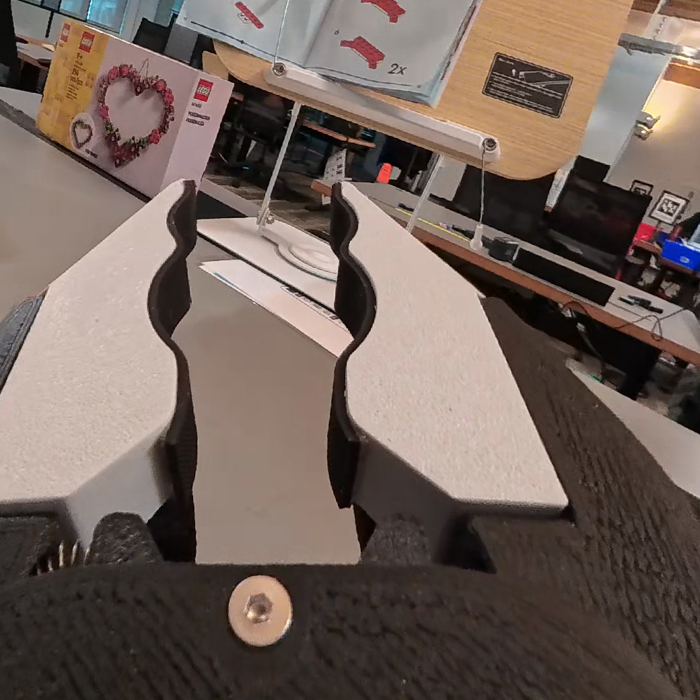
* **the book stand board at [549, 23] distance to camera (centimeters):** 45.8
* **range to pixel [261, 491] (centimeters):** 24.3
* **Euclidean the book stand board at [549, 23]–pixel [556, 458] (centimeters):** 50.8
